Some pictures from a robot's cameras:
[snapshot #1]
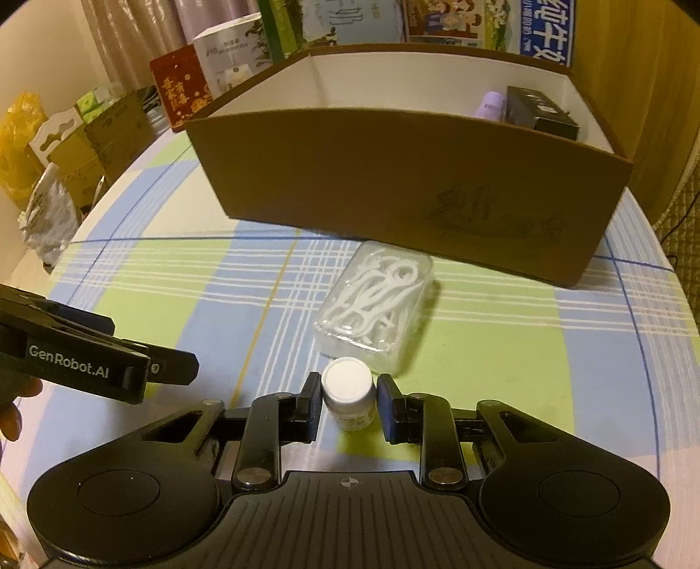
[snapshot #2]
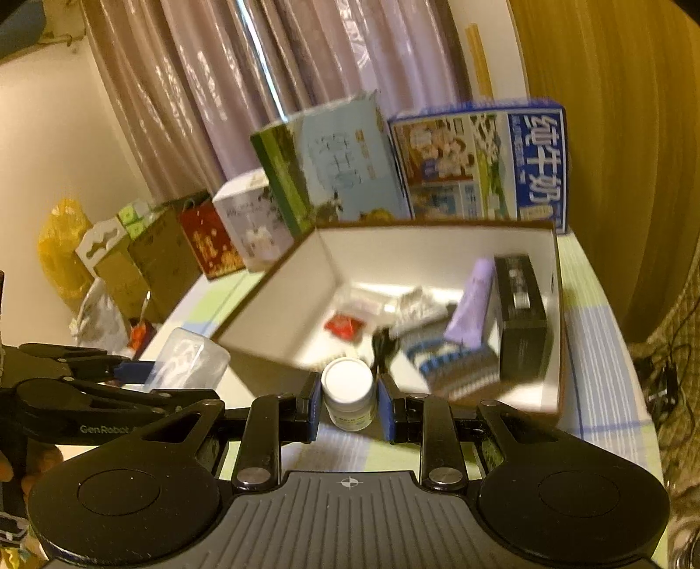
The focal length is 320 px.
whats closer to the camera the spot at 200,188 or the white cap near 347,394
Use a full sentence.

Measured from the camera, the closer of the spot at 200,188 and the white cap near 347,394 is the white cap near 347,394.

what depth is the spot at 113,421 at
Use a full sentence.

The distance from the camera to the spot at 113,421 is 11.8 cm.

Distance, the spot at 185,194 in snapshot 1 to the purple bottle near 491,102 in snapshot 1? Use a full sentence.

The spot at 185,194 in snapshot 1 and the purple bottle near 491,102 in snapshot 1 sit about 39.3 cm from each other.

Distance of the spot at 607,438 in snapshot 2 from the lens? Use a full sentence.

Measured from the camera, the spot at 607,438 in snapshot 2 is 22.5 cm away.

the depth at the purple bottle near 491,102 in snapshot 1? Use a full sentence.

Measured from the camera, the purple bottle near 491,102 in snapshot 1 is 29.8 cm away.

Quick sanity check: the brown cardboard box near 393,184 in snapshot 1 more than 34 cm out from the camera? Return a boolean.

False

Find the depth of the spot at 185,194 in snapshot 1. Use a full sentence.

Along the camera's viewing axis, the spot at 185,194 in snapshot 1 is 37.2 cm out.

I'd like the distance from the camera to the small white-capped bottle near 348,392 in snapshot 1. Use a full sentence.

The distance from the camera to the small white-capped bottle near 348,392 in snapshot 1 is 12.9 cm.

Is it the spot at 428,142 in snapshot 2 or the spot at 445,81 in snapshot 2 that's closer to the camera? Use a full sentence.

Between the spot at 428,142 in snapshot 2 and the spot at 445,81 in snapshot 2, the one more in the foreground is the spot at 428,142 in snapshot 2.

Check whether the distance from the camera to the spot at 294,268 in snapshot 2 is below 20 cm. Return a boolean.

False

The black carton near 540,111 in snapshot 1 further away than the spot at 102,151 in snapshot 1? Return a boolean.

False

